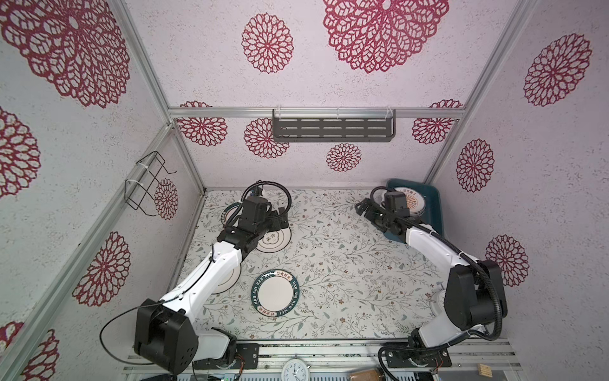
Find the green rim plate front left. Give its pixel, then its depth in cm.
(274, 286), 90.7 cm
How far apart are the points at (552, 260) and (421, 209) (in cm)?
50.0
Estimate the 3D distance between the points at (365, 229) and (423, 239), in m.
0.499
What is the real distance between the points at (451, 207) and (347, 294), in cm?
65.0
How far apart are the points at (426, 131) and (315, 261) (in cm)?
75.5
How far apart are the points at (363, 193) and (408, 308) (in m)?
0.592
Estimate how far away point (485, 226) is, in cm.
88.8
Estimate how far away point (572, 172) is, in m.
0.600
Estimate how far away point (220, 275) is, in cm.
51.0
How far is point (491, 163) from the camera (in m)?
0.857
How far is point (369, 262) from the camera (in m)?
0.976
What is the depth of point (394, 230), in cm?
67.8
